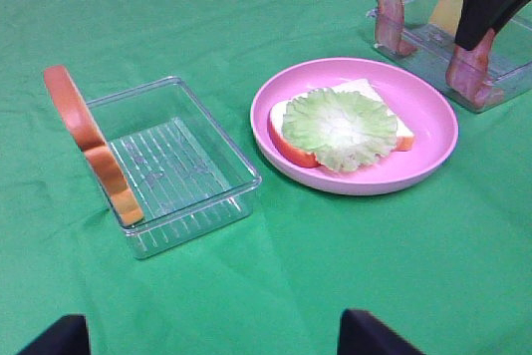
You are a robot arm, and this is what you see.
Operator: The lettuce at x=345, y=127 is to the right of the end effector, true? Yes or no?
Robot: Yes.
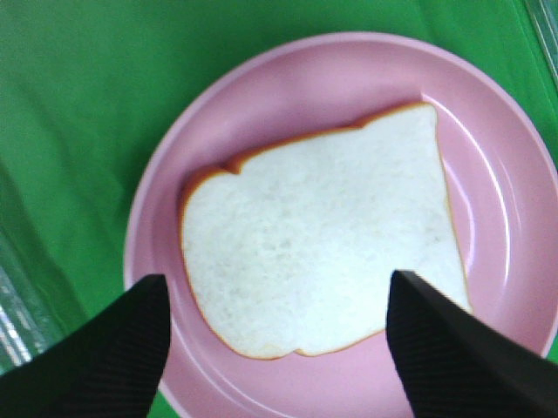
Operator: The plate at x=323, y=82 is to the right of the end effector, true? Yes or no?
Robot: Yes.
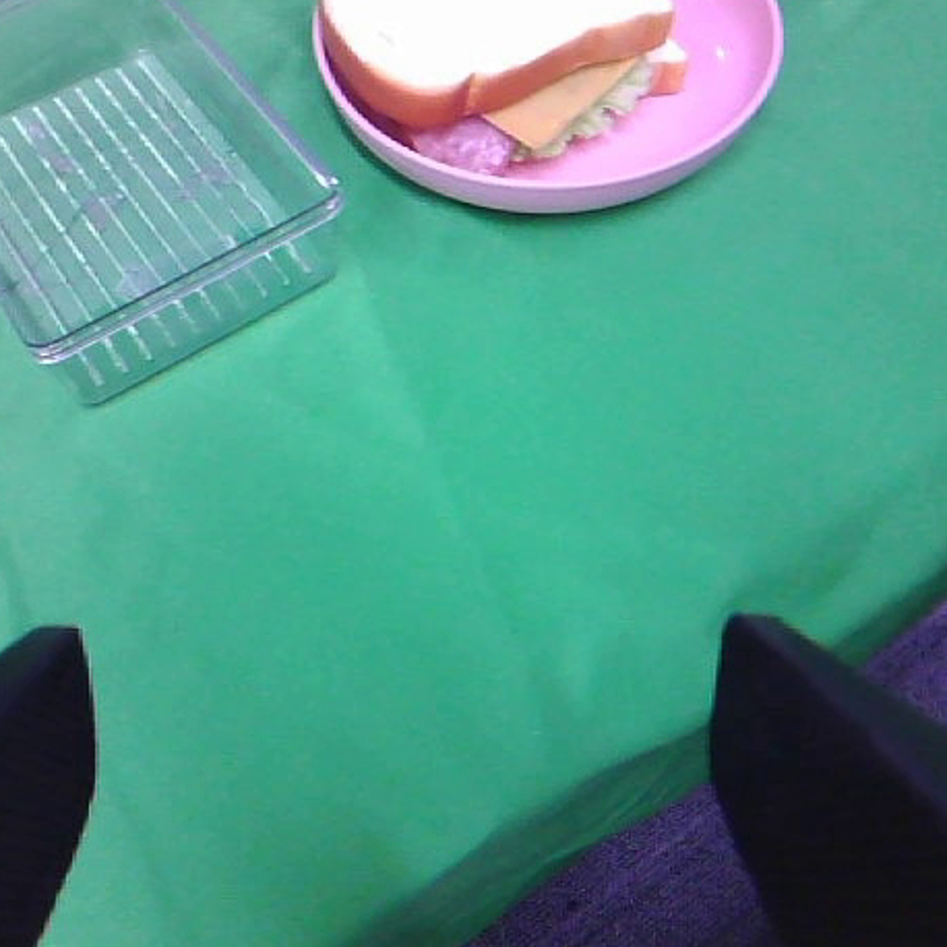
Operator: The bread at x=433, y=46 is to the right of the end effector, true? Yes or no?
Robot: Yes.
